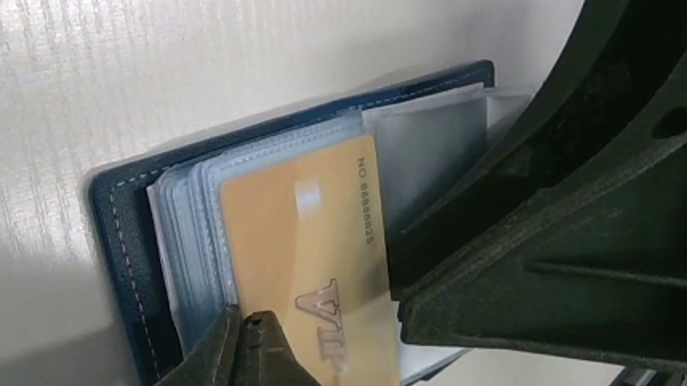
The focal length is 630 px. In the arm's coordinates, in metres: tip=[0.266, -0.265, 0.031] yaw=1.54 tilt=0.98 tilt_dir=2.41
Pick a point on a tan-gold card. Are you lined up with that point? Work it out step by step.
Tan-gold card: pixel (301, 215)
Spot straight below the gripper: (208, 311)
Offset right in the picture ≈ 0.018 m
Offset up in the picture ≈ 0.024 m
Picture right, in the arm's axes = (cos(yaw), sin(yaw)) = (cos(1.54), sin(1.54)) = (0.031, 1.000)
Picture up, in the arm's axes = (-sin(yaw), cos(yaw)) = (-1.000, 0.031)
Move = offset right × picture right + offset up × picture up = 0.018 × (0.031, 1.000) + 0.024 × (-1.000, 0.031) = (-0.023, 0.019) m
Goal = tip + move = (0.266, -0.265) + (-0.023, 0.019) = (0.243, -0.246) m
Distance to move = √((-0.023)² + 0.019²) = 0.030 m
Lined up (within 0.02 m)? 0.030 ≥ 0.02, so no
